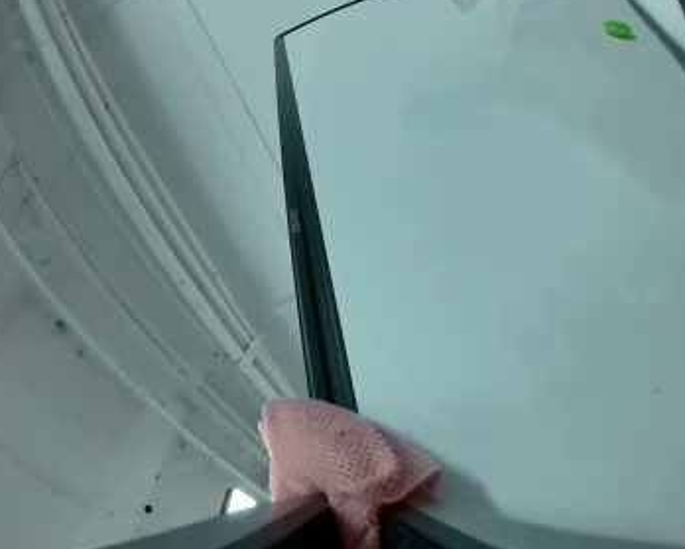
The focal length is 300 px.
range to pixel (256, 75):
1.6 m.
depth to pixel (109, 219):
1.7 m.
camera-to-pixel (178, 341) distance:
2.1 m.
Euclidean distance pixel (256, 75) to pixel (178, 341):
1.9 m.
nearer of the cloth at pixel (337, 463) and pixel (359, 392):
The cloth at pixel (337, 463).
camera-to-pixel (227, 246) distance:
2.1 m.
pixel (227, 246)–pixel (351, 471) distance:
2.2 m.
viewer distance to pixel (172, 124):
1.7 m.
